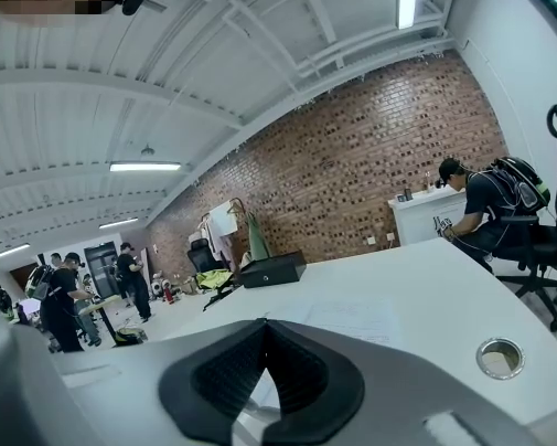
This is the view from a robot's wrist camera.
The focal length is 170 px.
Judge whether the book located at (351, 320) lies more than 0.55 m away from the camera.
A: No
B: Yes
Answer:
A: No
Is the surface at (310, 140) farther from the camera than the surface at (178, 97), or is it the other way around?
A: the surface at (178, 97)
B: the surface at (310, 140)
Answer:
B: the surface at (310, 140)
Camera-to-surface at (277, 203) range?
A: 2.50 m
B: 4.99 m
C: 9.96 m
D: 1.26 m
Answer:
A: 2.50 m
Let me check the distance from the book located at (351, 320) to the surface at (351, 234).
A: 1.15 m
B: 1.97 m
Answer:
B: 1.97 m
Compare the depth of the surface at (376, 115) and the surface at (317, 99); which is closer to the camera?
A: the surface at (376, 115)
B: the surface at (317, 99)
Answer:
A: the surface at (376, 115)
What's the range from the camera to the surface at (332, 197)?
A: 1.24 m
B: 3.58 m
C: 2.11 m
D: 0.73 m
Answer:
C: 2.11 m
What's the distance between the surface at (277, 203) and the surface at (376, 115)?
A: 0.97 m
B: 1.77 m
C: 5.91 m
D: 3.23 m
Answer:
B: 1.77 m
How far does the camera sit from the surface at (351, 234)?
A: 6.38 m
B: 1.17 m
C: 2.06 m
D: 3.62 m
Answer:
C: 2.06 m
